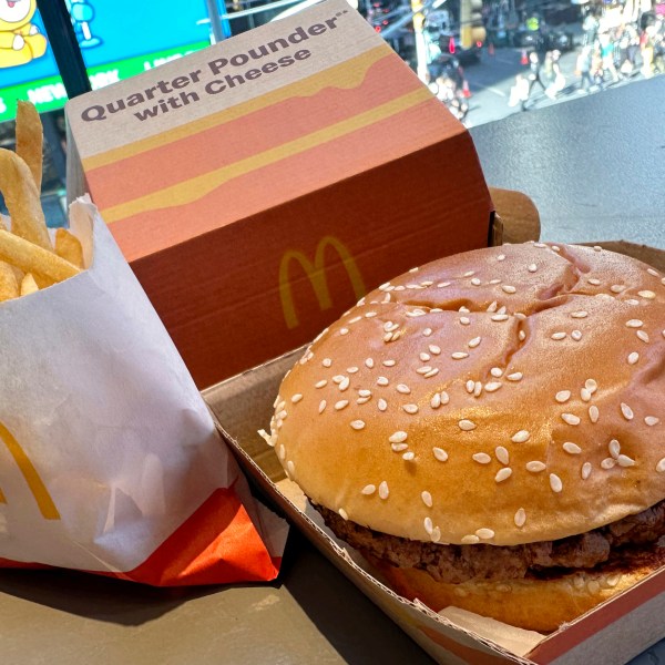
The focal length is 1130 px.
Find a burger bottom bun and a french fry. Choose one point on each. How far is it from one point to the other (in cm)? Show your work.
Burger bottom bun: pixel (524, 592), depth: about 32.4 cm
French fry: pixel (30, 140), depth: about 36.7 cm
Difference across the image: about 20.5 cm
Depth difference = 36.7 - 32.4 = 4.3 cm
Total distance = sqrt(difference across the image^2 + depth difference^2) = sqrt(20.5^2 + 4.3^2) = 20.9 cm
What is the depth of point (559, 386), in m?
0.32
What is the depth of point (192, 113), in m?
0.43
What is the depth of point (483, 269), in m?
0.38
